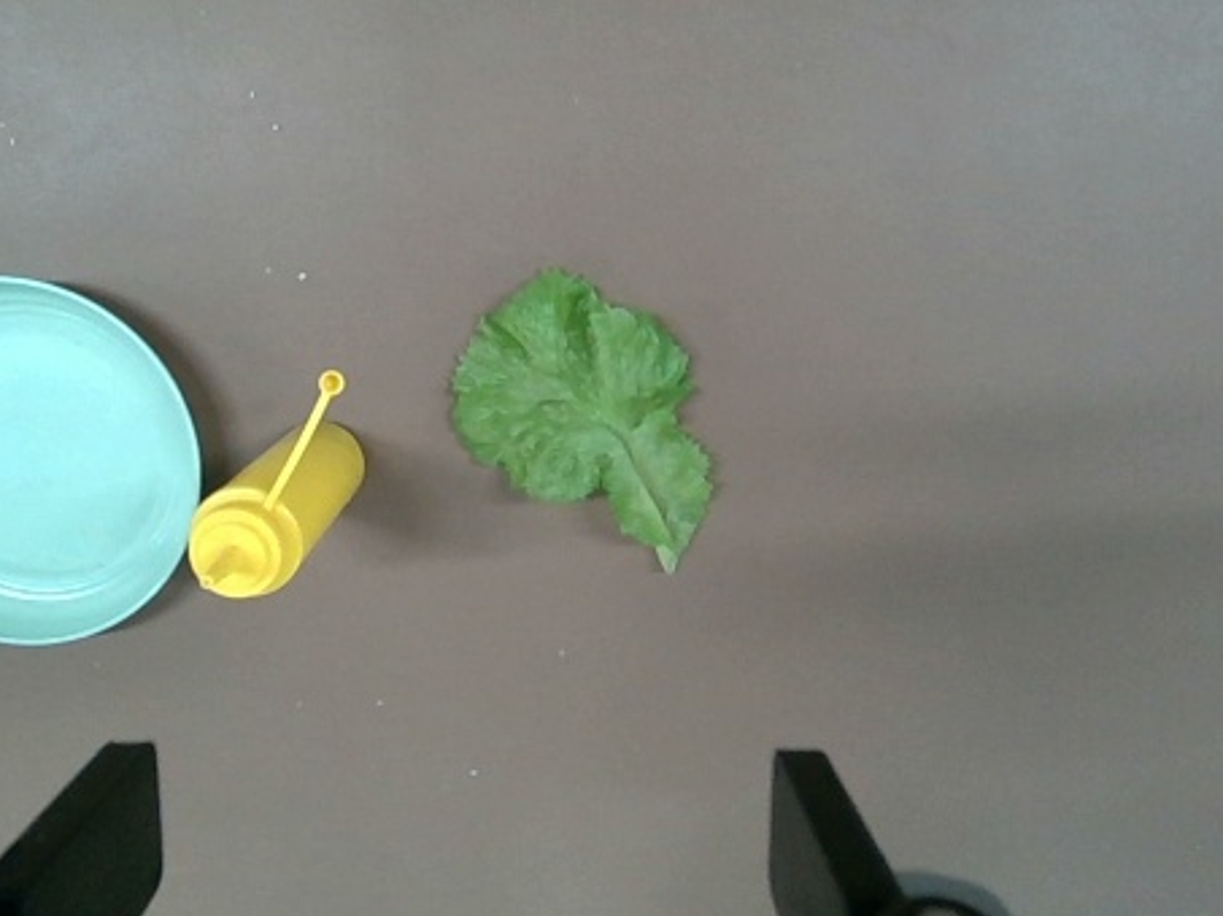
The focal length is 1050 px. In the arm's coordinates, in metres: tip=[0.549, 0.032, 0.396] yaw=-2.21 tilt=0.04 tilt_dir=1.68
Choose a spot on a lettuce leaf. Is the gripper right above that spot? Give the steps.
Lettuce leaf: at (571, 382)
Where the gripper would land: (537, 402)
Offset right in the picture ~ 0.017 m
Offset up in the picture ~ 0.010 m
Picture right, in the arm's axes = (cos(yaw), sin(yaw)) = (cos(-2.21), sin(-2.21)) = (-0.597, -0.803)
Picture up, in the arm's axes = (-sin(yaw), cos(yaw)) = (0.803, -0.597)
Move = offset right * picture right + offset up * picture up = 0.017 * (-0.597, -0.803) + 0.010 * (0.803, -0.597) = (-0.002, -0.020) m
New position = tip + move = (0.549, 0.032) + (-0.002, -0.020) = (0.547, 0.012) m
Distance to move = sqrt((-0.002)**2 + (-0.020)**2) = 0.02010 m
Lined up (within 0.02 m)? 0.02010 >= 0.02, so no
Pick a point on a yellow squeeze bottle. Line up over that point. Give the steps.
Yellow squeeze bottle: at (263, 522)
Where the gripper would land: (537, 402)
Offset right in the picture ~ -0.106 m
Offset up in the picture ~ -0.025 m
Picture right, in the arm's axes = (cos(yaw), sin(yaw)) = (cos(-2.21), sin(-2.21)) = (-0.597, -0.803)
Picture up, in the arm's axes = (-sin(yaw), cos(yaw)) = (0.803, -0.597)
Move = offset right * picture right + offset up * picture up = -0.106 * (-0.597, -0.803) + (-0.025) * (0.803, -0.597) = (0.043, 0.100) m
New position = tip + move = (0.549, 0.032) + (0.043, 0.100) = (0.592, 0.132) m
Distance to move = sqrt(0.043**2 + 0.100**2) = 0.109 m
Lined up to begin with (within 0.02 m)? 0.109 >= 0.02, so no
